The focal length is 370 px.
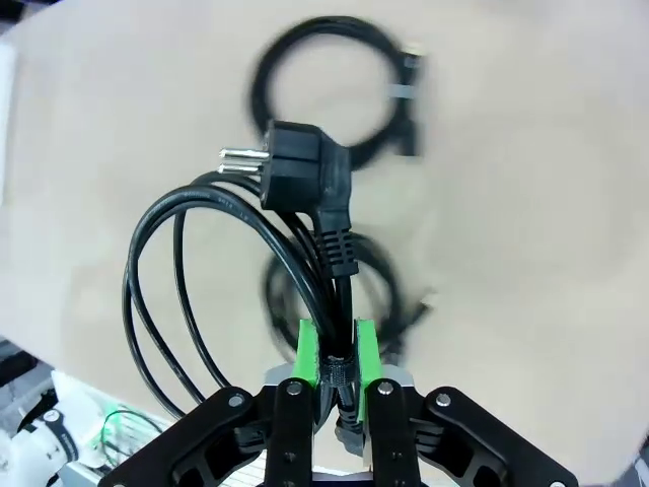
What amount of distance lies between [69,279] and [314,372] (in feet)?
1.542

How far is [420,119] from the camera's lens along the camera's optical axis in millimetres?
297

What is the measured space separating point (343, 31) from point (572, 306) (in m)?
0.335

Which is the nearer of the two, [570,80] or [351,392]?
[351,392]

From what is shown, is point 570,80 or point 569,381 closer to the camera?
point 570,80

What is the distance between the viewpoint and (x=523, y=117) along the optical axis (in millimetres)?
275

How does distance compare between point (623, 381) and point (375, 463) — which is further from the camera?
point (623, 381)

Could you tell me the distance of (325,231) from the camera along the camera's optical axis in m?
0.143

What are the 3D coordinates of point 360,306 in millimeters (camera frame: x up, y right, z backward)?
(-53, 33, -341)

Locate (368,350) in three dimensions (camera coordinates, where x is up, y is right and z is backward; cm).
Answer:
(-3.7, 1.6, -13.1)

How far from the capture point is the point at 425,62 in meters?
0.285

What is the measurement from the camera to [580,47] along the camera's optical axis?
24.5cm

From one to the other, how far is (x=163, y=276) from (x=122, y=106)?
0.206 m

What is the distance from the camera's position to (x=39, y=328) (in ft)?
1.552

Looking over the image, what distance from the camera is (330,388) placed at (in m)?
0.154

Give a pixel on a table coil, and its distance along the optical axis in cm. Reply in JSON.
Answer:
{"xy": [335, 90], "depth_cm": 30.8}

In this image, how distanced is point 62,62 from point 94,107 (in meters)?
0.118

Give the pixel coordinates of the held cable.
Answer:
(162,265)

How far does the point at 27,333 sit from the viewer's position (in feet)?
1.597
